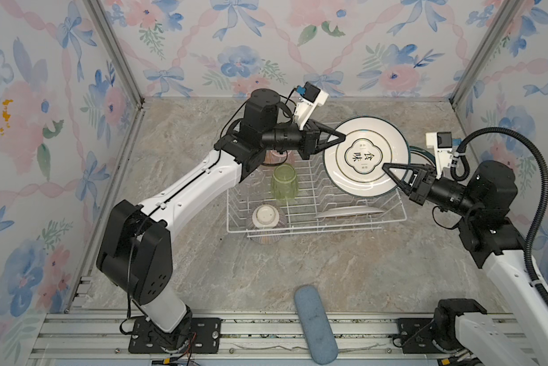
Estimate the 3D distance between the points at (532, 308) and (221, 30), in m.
0.978
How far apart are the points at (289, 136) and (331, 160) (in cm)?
12.3
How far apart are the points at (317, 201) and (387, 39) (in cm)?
56.8
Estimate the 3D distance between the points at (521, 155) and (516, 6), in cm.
42.2
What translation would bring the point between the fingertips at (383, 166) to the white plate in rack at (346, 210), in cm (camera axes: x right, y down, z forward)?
-5.5, 12.4, 12.9
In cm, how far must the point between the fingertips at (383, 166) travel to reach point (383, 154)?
2.7
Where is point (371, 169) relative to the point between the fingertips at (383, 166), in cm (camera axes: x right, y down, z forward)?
-2.4, 0.9, 0.9
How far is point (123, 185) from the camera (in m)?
1.021
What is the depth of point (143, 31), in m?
1.045
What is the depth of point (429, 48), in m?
1.104
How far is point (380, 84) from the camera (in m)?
1.223
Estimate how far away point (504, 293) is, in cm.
51.6
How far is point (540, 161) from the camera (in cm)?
50.9
